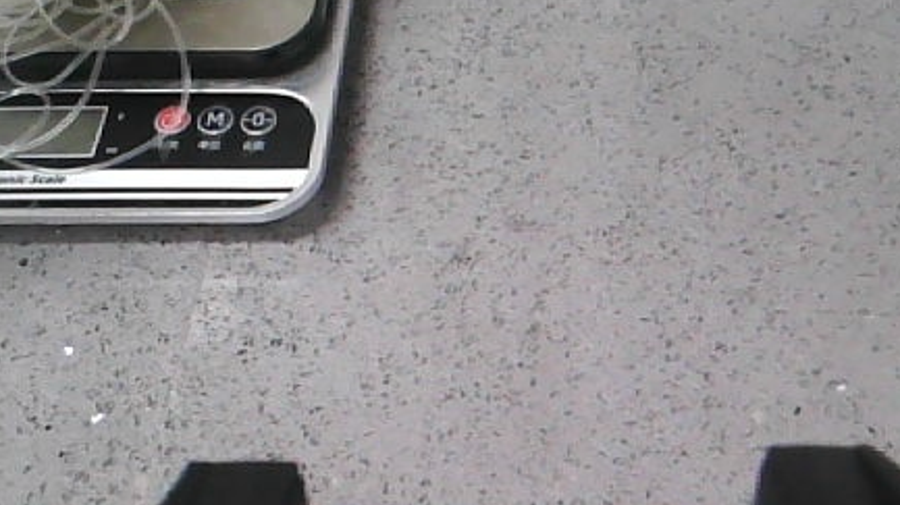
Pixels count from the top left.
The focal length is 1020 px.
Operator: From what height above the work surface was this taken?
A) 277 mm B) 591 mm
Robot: A
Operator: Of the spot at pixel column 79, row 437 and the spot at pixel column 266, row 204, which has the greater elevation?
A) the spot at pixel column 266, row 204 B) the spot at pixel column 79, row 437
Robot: A
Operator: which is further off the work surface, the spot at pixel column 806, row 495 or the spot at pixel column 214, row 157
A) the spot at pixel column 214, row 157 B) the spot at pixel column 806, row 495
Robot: B
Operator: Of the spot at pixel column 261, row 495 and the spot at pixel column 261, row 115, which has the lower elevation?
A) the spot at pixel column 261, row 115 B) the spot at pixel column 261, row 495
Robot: A
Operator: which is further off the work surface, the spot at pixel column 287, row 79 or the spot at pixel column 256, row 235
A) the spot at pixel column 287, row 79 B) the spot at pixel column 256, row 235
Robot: A
